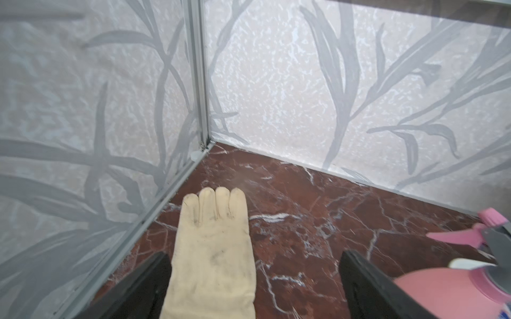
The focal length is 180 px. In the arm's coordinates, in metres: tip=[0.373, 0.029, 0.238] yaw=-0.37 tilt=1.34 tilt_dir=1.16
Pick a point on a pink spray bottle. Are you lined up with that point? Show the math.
Pink spray bottle: pixel (455, 293)
Where the gripper would land, going straight down: below the image
Gap right in the image ≈ 0.236 m
Gap up in the image ≈ 0.019 m
Image right, in the arm's axes = (cos(yaw), sin(yaw)) = (cos(-0.37), sin(-0.37)) = (0.932, -0.362)
Image up, in the arm's axes = (-sin(yaw), cos(yaw)) = (0.362, 0.932)
Move = gap right × image right + gap up × image up = 0.236 × (0.932, -0.362) + 0.019 × (0.362, 0.932) = (0.227, -0.068) m
Target = tip + move = (0.373, 0.029) + (0.227, -0.068) = (0.600, -0.039) m
Length of the move = √(0.227² + (-0.068)²) = 0.237 m
Lined up (within 0.02 m)? 0.237 ≥ 0.02, so no
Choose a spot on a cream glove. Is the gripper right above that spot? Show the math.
Cream glove: pixel (213, 242)
Where the gripper would land, going straight down: below the image
Gap right in the image ≈ -0.043 m
Gap up in the image ≈ 0.115 m
Image right, in the arm's axes = (cos(yaw), sin(yaw)) = (cos(-0.37), sin(-0.37)) = (0.932, -0.362)
Image up, in the arm's axes = (-sin(yaw), cos(yaw)) = (0.362, 0.932)
Move = gap right × image right + gap up × image up = -0.043 × (0.932, -0.362) + 0.115 × (0.362, 0.932) = (0.002, 0.123) m
Target = tip + move = (0.373, 0.029) + (0.002, 0.123) = (0.375, 0.152) m
Length of the move = √(0.002² + 0.123²) = 0.123 m
Lined up (within 0.02 m)? 0.123 ≥ 0.02, so no
